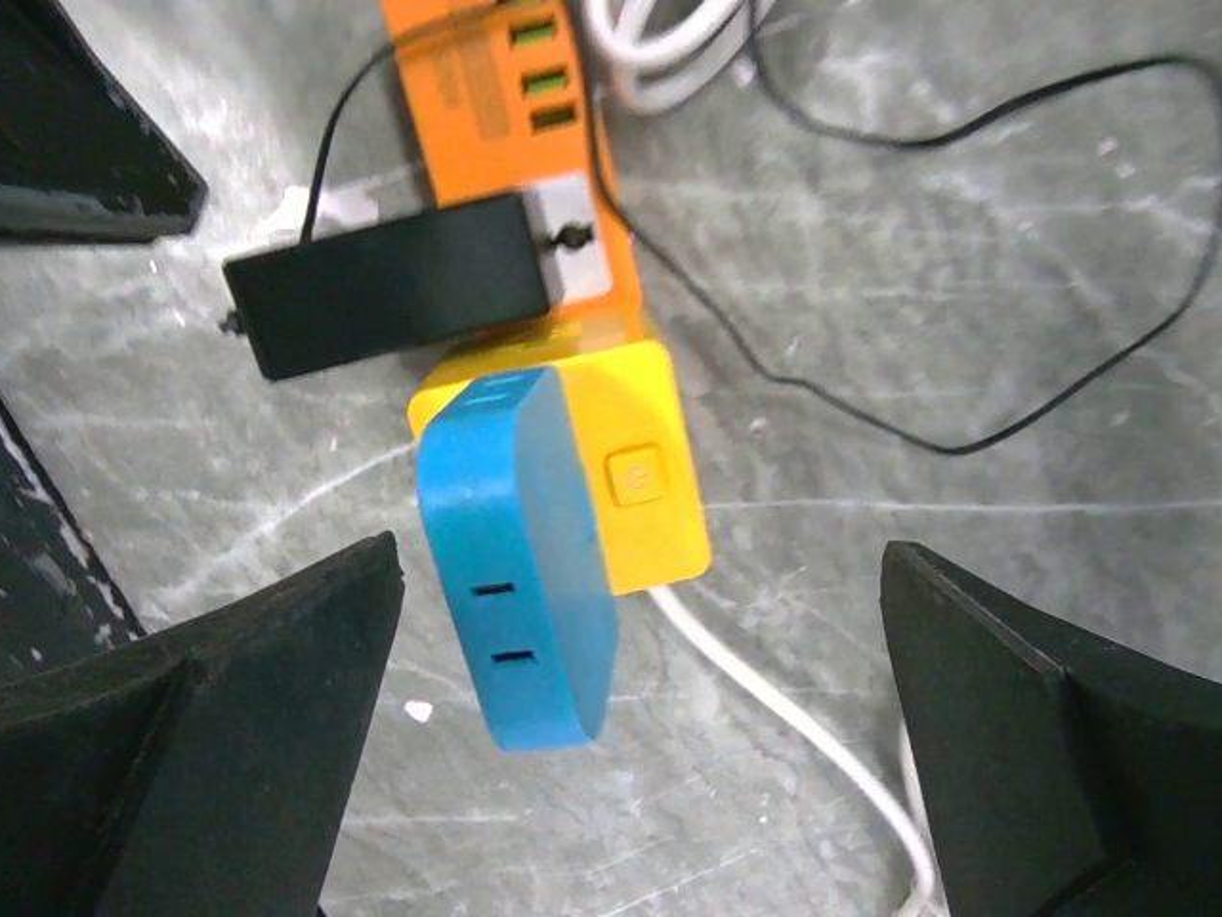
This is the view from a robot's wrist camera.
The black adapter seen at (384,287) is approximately 2.8 centimeters in width.
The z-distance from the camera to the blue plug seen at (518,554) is 13.4 centimeters.
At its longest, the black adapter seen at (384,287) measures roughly 7.2 centimeters.
